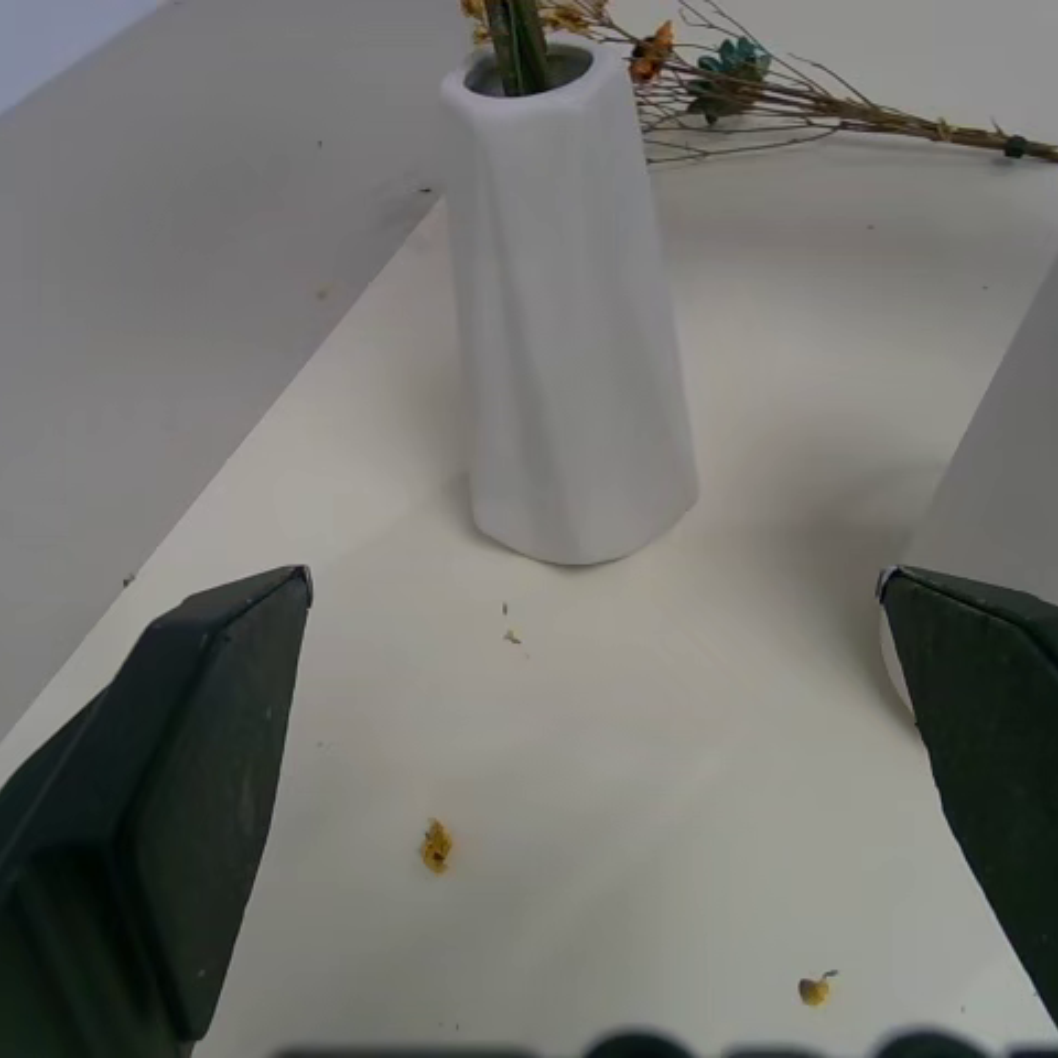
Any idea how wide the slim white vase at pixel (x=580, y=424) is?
It measures about 57 millimeters.
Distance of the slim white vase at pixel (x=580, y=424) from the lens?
255 millimeters, roughly.
